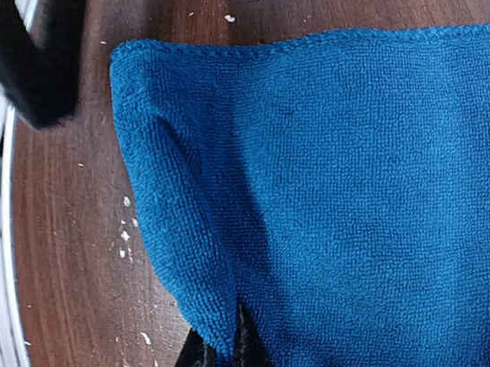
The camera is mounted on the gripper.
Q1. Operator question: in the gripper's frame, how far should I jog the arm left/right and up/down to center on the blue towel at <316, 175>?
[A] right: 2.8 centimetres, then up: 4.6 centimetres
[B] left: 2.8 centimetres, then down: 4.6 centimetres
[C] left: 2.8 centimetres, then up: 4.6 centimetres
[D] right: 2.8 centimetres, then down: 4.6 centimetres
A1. A

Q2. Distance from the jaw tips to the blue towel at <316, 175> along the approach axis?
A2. 1.9 centimetres

